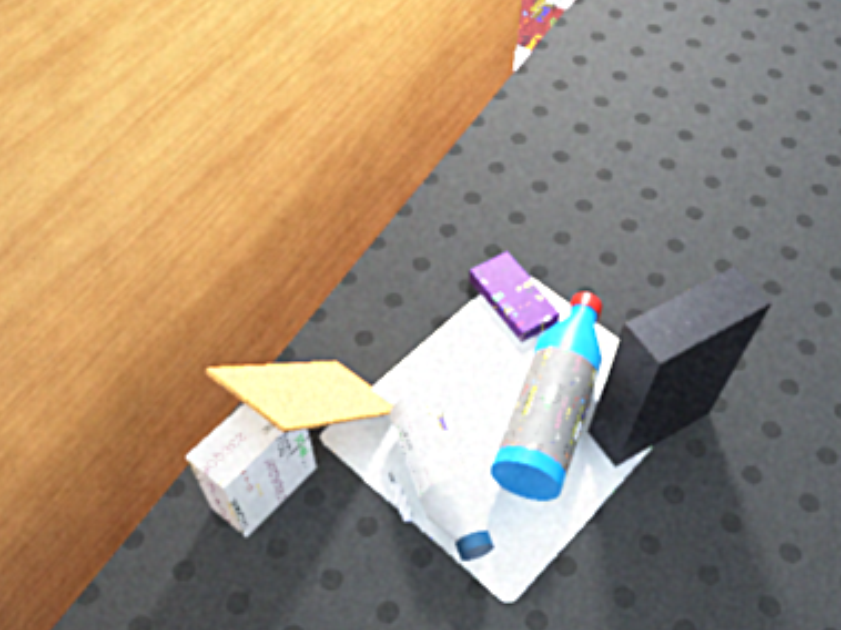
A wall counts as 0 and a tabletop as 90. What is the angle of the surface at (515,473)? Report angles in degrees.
1 degree
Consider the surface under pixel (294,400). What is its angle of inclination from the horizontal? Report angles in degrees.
48 degrees
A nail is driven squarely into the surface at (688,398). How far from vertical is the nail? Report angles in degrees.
90 degrees
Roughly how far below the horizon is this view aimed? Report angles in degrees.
54 degrees
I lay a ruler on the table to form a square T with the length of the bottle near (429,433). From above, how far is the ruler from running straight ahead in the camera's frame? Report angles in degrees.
72 degrees
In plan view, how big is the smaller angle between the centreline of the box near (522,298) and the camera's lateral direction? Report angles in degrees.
58 degrees
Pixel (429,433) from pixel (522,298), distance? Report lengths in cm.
20.3 cm
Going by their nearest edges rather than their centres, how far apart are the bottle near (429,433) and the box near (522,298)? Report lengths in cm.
10.6 cm
